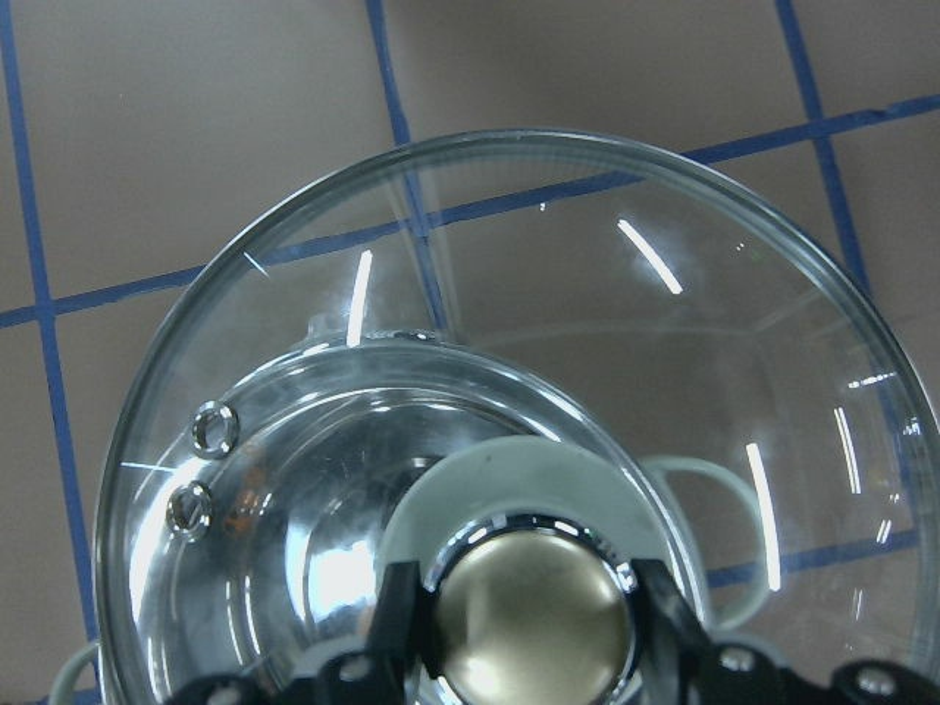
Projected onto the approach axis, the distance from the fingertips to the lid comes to 0.25 metres.
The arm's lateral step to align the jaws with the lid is 0.02 metres to the left.
